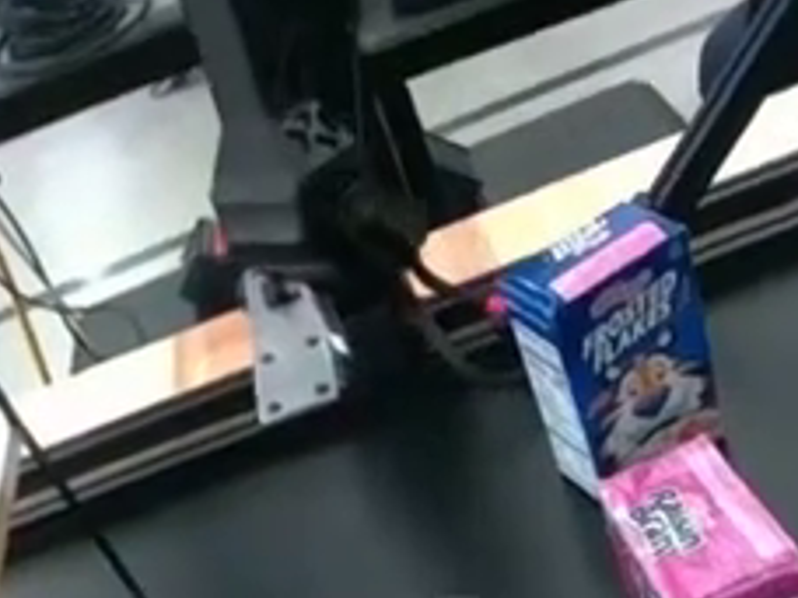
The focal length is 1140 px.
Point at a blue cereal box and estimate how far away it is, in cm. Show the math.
Pixel: (603, 299)
Endpoints: (530, 375), (702, 316)
Size in the image = sqrt((702 - 530)**2 + (375 - 316)**2) = 182 px
Physical size ~ 8.0 cm
Distance = focal length * physical size / size in the image = 1140 * 8.0 / 182 = 50.1 cm
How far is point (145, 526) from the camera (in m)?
0.660
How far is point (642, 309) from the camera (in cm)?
48.8
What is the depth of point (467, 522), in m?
0.567
